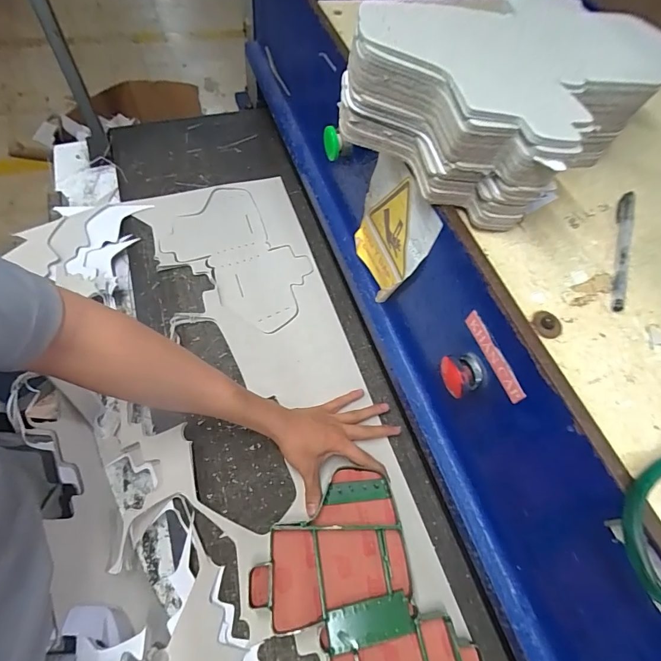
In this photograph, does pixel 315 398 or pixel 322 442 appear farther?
pixel 315 398

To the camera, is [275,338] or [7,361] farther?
[275,338]

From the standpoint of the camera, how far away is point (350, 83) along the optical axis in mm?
327

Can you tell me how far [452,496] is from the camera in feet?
1.358

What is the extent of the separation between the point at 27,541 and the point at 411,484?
0.429 m

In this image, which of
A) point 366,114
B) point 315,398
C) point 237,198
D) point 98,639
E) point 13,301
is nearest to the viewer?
point 13,301

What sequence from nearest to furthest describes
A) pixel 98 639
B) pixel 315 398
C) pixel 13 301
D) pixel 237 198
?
pixel 13 301
pixel 98 639
pixel 315 398
pixel 237 198

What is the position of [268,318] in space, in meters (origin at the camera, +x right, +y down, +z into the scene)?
(-0.102, -0.020, 0.632)

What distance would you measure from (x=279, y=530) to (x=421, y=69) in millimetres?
489

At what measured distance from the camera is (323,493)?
49.3 centimetres

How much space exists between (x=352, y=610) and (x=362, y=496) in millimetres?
121

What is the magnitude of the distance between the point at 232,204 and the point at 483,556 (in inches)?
26.81

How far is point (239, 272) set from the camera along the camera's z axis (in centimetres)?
67.5

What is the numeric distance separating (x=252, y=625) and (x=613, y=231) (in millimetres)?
562

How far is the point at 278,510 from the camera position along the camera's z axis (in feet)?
1.652

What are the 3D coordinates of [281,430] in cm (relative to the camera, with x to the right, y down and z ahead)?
(-6.0, 12.4, 47.7)

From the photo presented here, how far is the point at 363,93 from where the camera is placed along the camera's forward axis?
0.315m

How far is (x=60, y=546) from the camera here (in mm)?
404

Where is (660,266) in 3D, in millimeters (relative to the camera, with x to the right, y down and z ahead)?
(293, -57, 341)

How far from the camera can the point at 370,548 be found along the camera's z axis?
0.470m

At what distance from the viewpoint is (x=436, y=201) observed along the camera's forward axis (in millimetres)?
329

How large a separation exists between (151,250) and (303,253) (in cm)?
26.7

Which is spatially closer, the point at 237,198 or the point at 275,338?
the point at 275,338
